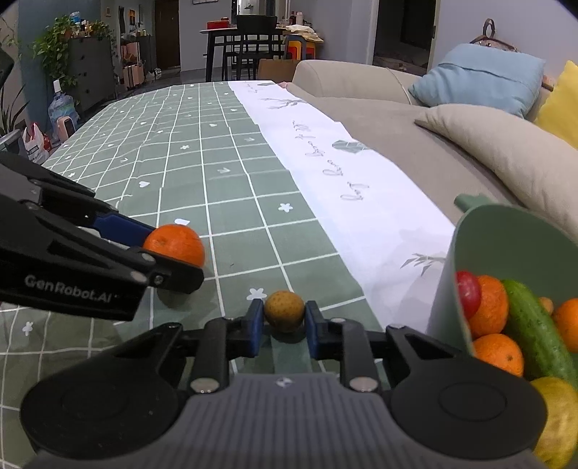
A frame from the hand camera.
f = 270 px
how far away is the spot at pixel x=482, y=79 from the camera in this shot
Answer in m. 0.571
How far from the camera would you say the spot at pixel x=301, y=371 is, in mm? 143
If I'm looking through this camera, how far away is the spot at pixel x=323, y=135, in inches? 16.2
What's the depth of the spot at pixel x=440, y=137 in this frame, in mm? 447
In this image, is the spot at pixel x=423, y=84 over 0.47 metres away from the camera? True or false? True
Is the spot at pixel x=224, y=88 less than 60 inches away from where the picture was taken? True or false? True
